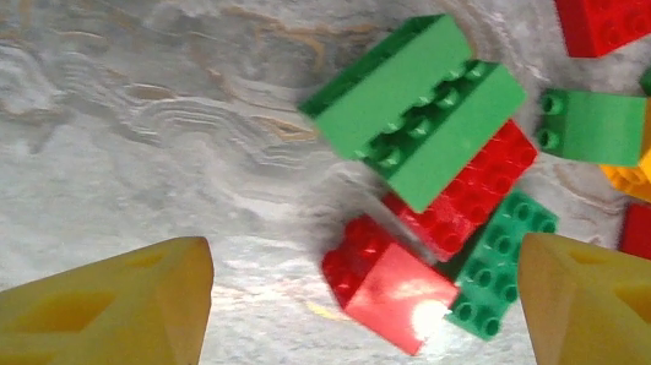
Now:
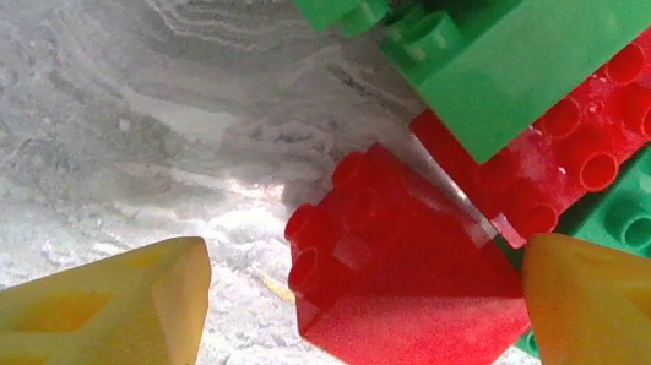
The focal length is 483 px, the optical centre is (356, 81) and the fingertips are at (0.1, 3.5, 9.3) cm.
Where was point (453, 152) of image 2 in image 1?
[406, 212]
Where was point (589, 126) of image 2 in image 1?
[469, 192]
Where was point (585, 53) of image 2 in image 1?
[460, 157]
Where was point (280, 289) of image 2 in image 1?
[315, 307]
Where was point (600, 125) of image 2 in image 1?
[474, 191]
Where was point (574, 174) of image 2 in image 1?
[466, 217]
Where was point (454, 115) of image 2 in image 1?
[405, 192]
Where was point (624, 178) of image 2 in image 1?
[493, 216]
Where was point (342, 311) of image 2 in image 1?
[360, 296]
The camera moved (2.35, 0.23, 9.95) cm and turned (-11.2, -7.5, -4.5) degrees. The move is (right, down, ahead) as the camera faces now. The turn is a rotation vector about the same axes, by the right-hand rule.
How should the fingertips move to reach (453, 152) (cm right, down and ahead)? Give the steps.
In image 1: (406, 212)
Lens distortion: small
Without the rotation = (406, 212) rotated by (11.2, 7.5, 4.5) degrees = (462, 122)
Parallax in y = 122 - 152 = -30 px
Pixels from centre = 122 - 81 = 41 px
Depth = (focal length * move down - pixels from centre * move ahead) / parallax = (483 * 0.23 - 41 * 9.95) / (-30) = (111.09 - 407.95) / (-30) = -296.86 / (-30) = 9.9 cm
Right of the camera = (x - centre x) * depth / focal length = (453 - 356) * 9.9 / 483 = 2.0 cm
Down from the camera = (y - centre y) * depth / focal length = (152 - 81) * 9.9 / 483 = 1.5 cm
From the fingertips = (right, down, depth) - fingertips = (2.0, 1.5, 9.9) - (0.1, 3.5, 9.3) = (1.9, -2.0, 0.6) cm
Between the fingers? maybe
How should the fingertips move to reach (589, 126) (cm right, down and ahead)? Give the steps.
In image 1: (469, 192)
Lens distortion: small
Without the rotation = (469, 192) rotated by (11.2, 7.5, 4.5) degrees = (529, 109)
Parallax in x = 529 - 589 = -60 px
Pixels from centre = 529 - 356 = 173 px
Depth = (focal length * move right - pixels from centre * move ahead) / parallax = (483 * 2.35 - 173 * 9.95) / (-60) = (1135.05 - 1721.35) / (-60) = -586.3 / (-60) = 9.8 cm
Right of the camera = (x - centre x) * depth / focal length = (589 - 356) * 9.8 / 483 = 4.7 cm
Down from the camera = (y - centre y) * depth / focal length = (126 - 81) * 9.8 / 483 = 0.9 cm
From the fingertips = (right, down, depth) - fingertips = (4.7, 0.9, 9.8) - (0.1, 3.5, 9.3) = (4.6, -2.6, 0.5) cm
Between the fingers? no
